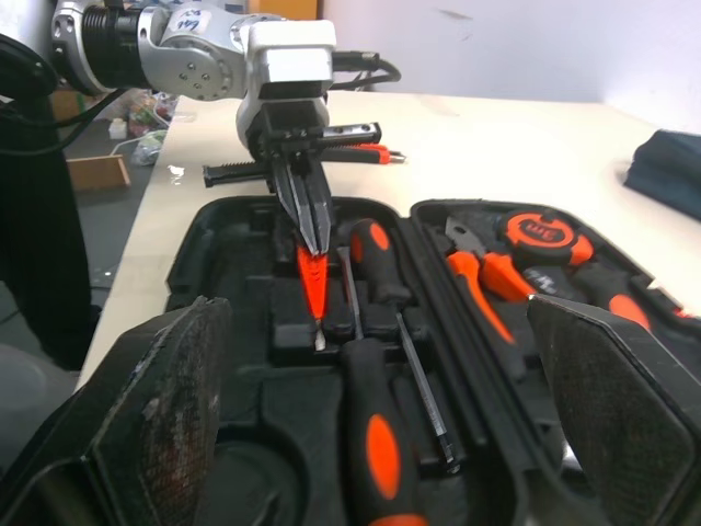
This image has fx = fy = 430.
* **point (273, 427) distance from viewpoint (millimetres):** 175
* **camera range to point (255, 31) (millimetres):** 226
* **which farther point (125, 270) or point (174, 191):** point (174, 191)
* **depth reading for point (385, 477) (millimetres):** 156
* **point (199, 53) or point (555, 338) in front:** point (555, 338)
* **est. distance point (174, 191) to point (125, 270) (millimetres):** 107
